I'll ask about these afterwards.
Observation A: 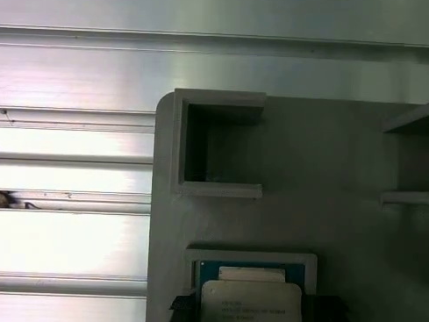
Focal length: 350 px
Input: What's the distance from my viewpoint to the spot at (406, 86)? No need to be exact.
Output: 166 millimetres
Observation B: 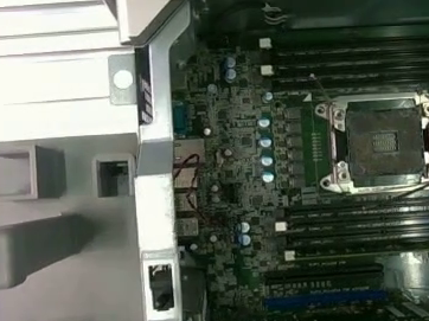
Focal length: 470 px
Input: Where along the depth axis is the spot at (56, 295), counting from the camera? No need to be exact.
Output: 366 millimetres
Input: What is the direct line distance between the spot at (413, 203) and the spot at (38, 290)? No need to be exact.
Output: 297 millimetres
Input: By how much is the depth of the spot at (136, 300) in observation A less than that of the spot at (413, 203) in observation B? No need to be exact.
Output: 188 millimetres
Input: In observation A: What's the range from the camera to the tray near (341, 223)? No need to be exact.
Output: 158 millimetres
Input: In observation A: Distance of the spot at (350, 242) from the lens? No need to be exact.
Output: 157 millimetres
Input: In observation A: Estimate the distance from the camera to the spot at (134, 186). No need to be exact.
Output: 170 millimetres
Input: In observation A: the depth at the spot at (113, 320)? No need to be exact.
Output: 166 millimetres
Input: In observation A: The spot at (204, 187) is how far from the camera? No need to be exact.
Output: 123 millimetres
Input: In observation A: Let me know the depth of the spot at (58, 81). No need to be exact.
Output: 174 millimetres
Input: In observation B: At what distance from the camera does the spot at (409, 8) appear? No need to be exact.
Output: 332 millimetres
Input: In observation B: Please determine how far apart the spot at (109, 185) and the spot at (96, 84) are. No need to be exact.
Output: 85 millimetres
